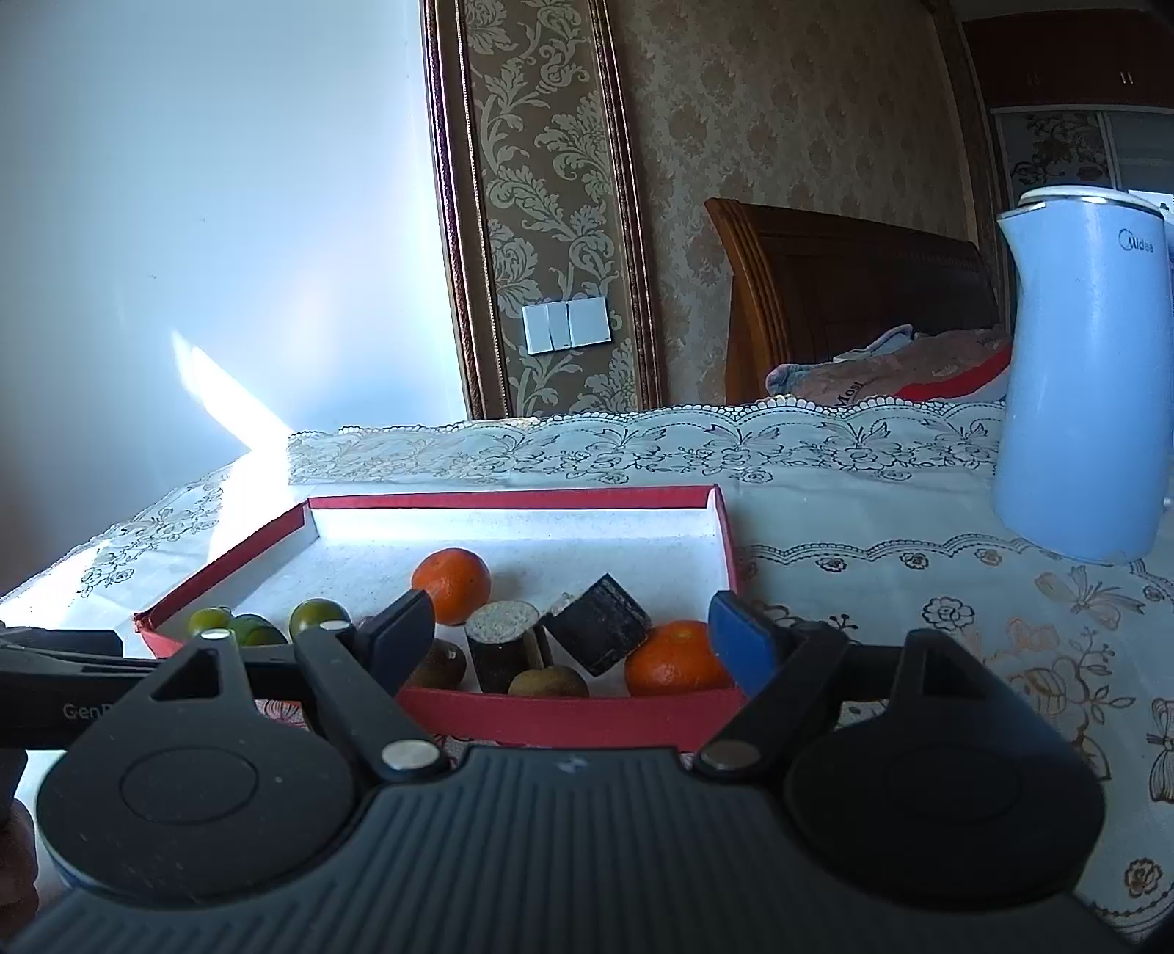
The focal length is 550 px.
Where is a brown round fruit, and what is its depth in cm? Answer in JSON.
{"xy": [556, 680], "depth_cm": 19.6}
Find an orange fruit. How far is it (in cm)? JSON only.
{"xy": [454, 574], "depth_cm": 27.4}
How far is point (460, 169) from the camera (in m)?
0.838
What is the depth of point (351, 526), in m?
0.398
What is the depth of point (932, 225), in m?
1.712
